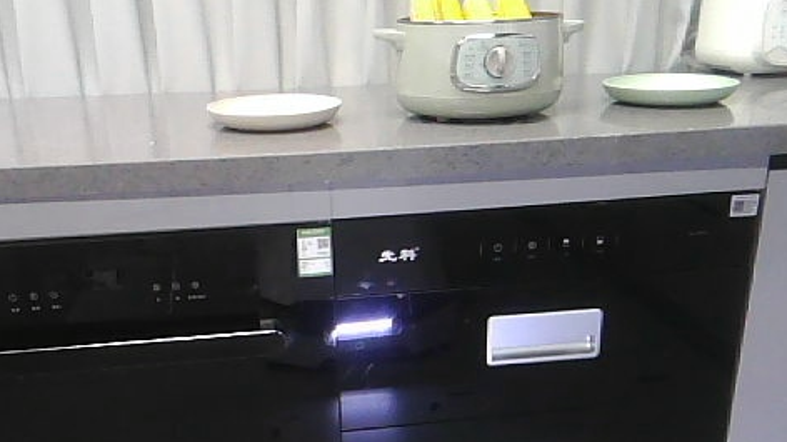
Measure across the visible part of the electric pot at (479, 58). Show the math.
True span ≈ 12.3 cm
Opposite edges: (478, 22), (482, 117)
Span in the image = √((482 − 478)² + (117 − 22)²) = 95 px
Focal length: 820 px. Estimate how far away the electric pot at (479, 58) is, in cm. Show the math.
Depth = focal length × true span / span in the image = 820 × 12.3 / 95 = 106.2 cm
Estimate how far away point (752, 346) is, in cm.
121.5
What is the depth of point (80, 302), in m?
1.06
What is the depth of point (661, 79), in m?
1.37
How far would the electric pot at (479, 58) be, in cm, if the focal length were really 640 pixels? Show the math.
Depth = focal length × true span / span in the image = 640 × 12.3 / 95 = 82.9 cm
